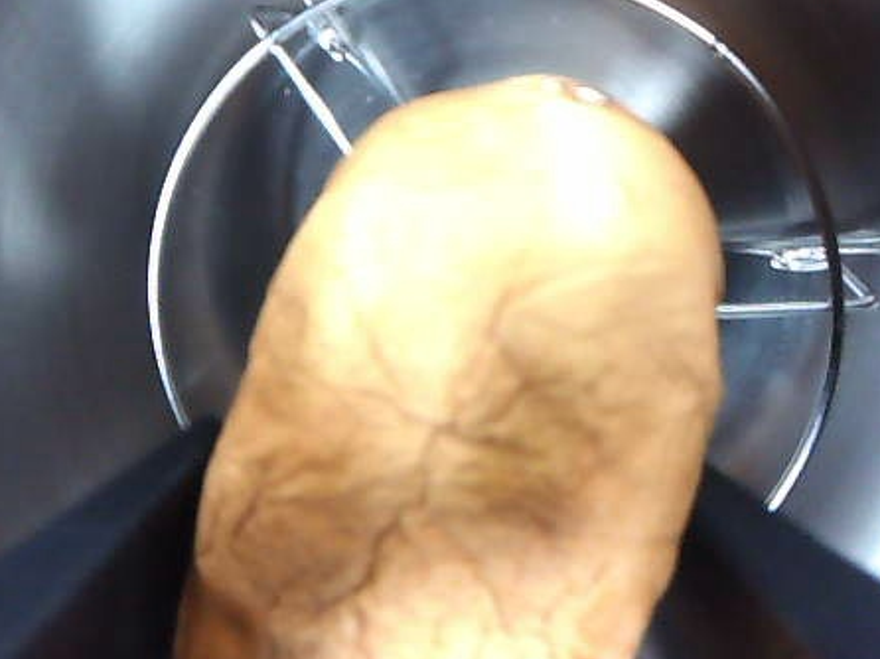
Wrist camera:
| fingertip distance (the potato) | 0.048 m. |
